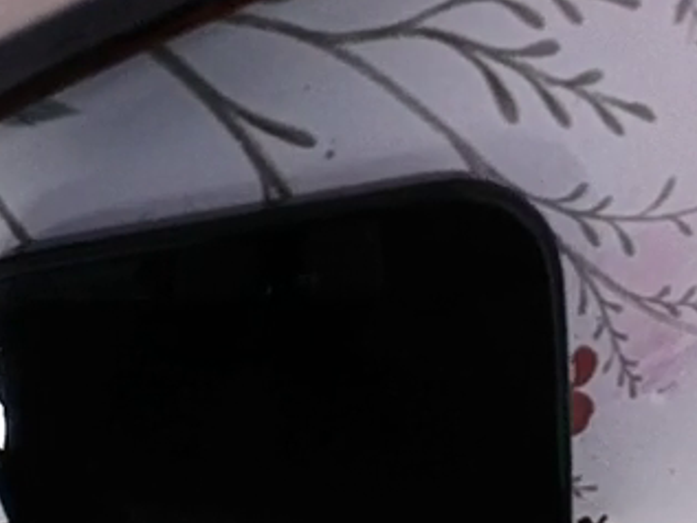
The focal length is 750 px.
If I'm looking through this camera, how far away is the surface at <7, 14>? Measure in cm. Leave out the unit.
6.2
Depth reading at the surface at <634, 9>? Measure in cm. Leave out the unit.
8.7
What is the Euclidean distance between the surface at <566, 396> and the surface at <47, 282>? Measure in cm. Leave out the unit.
6.7
How far is it from the surface at <146, 266> over to the surface at <634, 9>? Measure in cm. Leave out the unit.
6.8
